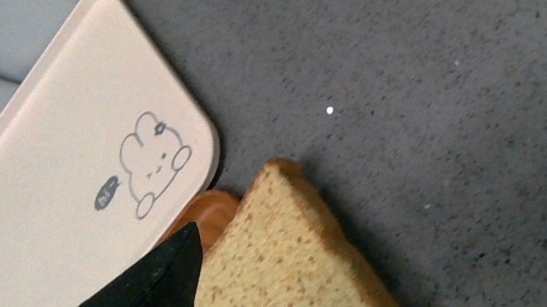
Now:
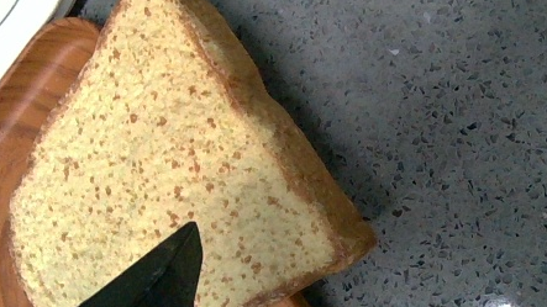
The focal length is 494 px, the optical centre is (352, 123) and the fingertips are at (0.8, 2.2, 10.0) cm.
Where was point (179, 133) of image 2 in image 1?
[291, 267]
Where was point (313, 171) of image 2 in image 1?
[376, 289]
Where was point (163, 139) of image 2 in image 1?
[281, 272]
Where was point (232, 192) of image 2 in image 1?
[326, 305]
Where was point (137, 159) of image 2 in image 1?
[263, 286]
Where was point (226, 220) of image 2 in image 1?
out of view
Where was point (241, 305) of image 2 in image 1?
out of view
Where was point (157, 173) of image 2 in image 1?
[276, 294]
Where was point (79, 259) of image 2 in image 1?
out of view
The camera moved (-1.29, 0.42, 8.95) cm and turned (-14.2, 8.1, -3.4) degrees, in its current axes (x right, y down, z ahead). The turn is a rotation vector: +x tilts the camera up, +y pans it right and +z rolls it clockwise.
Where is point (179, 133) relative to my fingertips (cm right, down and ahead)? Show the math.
Same point in image 1: (291, 267)
Lens distortion: small
Corrected for the turn = (291, 267) rotated by (14.2, -8.1, 3.4) degrees = (217, 137)
Disparity in x = 217 - 179 = 38 px
Pixels from centre = 217 - 352 = -135 px
Depth = (focal length * move right - pixels from centre * move ahead) / disparity = (494 * (-1.29) - (-135) * 8.95) / 38 = (-637.26 - (-1208.25)) / 38 = 570.99 / 38 = 15.0 cm
Right of the camera = (x - centre x) * depth / focal length = (179 - 352) * 15.0 / 494 = -5.3 cm
Down from the camera = (y - centre y) * depth / focal length = (133 - 123) * 15.0 / 494 = 0.3 cm
Offset = (right, down, depth) - fingertips = (-5.3, 0.3, 15.0) - (0.8, 2.2, 10.0) = (-6.1, -1.9, 5.0) cm
Between the fingers? no
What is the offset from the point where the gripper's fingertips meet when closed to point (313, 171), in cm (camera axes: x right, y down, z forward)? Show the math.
Same point in image 1: (376, 289)
Lens distortion: small
Corrected for the turn = (376, 289) rotated by (14.2, -8.1, 3.4) degrees = (300, 160)
Disparity in x = 300 - 313 = -13 px
Pixels from centre = 300 - 352 = -52 px
Depth = (focal length * move right - pixels from centre * move ahead) / disparity = (494 * (-1.29) - (-52) * 8.95) / (-13) = (-637.26 - (-465.4)) / (-13) = -171.86 / (-13) = 13.2 cm
Right of the camera = (x - centre x) * depth / focal length = (313 - 352) * 13.2 / 494 = -1.0 cm
Down from the camera = (y - centre y) * depth / focal length = (171 - 123) * 13.2 / 494 = 1.3 cm
Offset = (right, down, depth) - fingertips = (-1.0, 1.3, 13.2) - (0.8, 2.2, 10.0) = (-1.8, -0.9, 3.2) cm
Between the fingers? no
